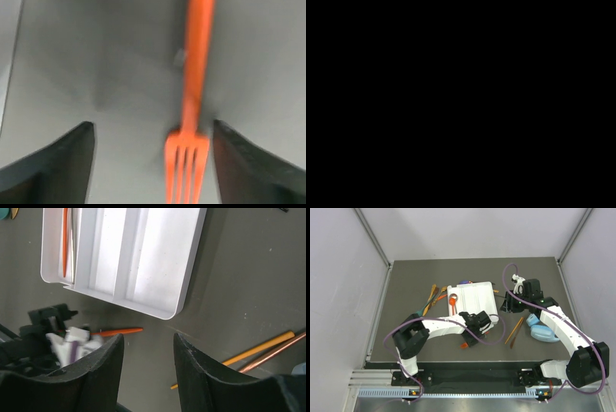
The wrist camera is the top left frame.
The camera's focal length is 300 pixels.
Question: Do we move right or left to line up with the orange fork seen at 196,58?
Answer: Right.

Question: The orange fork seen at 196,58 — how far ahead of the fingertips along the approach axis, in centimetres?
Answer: 1.0 cm.

